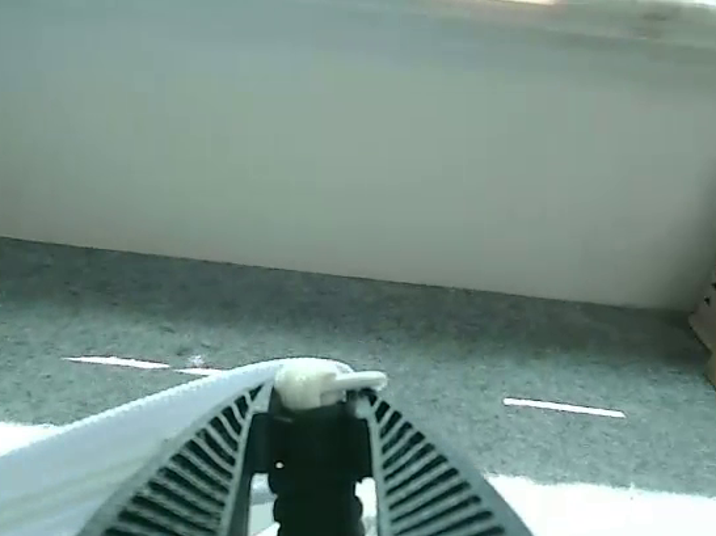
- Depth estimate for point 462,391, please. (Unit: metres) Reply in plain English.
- Point 462,391 lies at roughly 0.443 m from the camera.
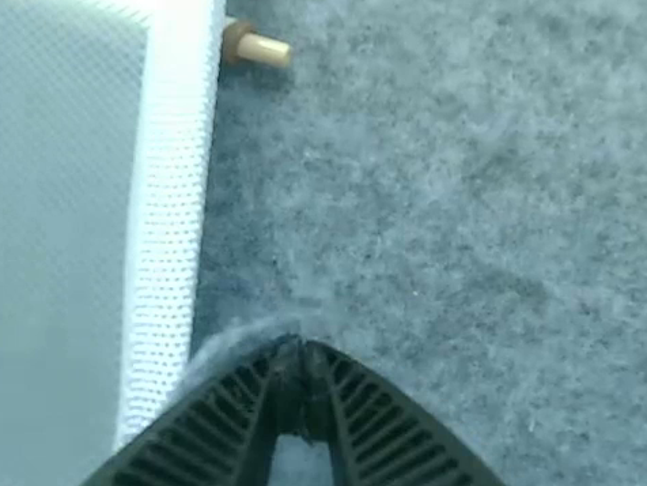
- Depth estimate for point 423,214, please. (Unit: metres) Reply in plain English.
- Point 423,214 lies at roughly 0.142 m from the camera.
